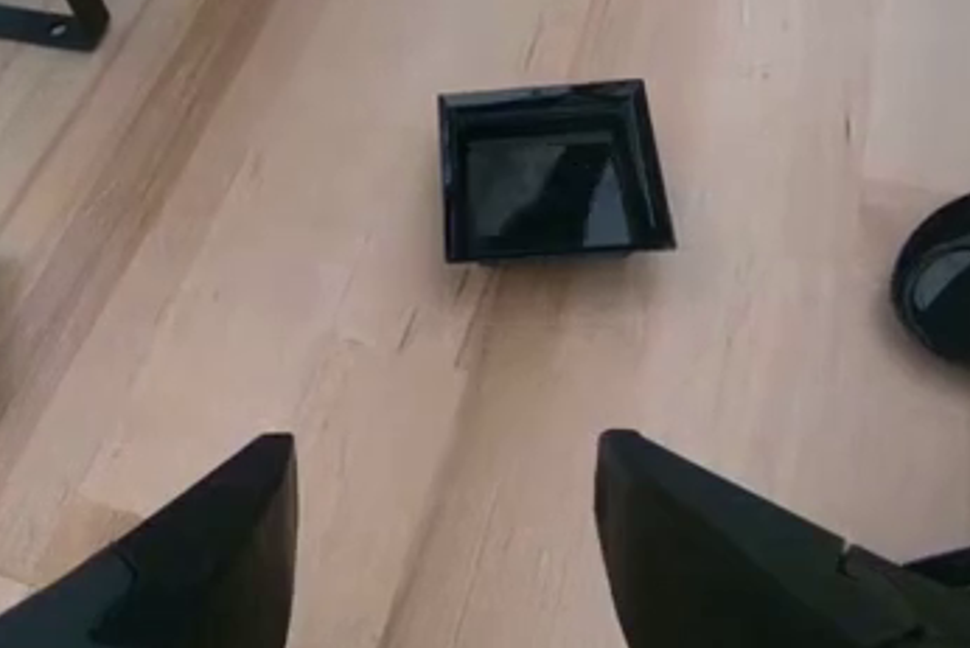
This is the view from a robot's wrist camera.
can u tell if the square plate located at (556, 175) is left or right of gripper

Right.

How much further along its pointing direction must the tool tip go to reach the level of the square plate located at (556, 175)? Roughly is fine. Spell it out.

One hundred seventy-six millimetres.

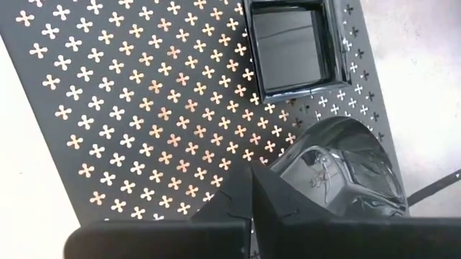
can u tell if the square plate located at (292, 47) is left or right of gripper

Right.

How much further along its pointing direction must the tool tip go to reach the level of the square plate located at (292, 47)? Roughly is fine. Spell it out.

Sixty-three millimetres.

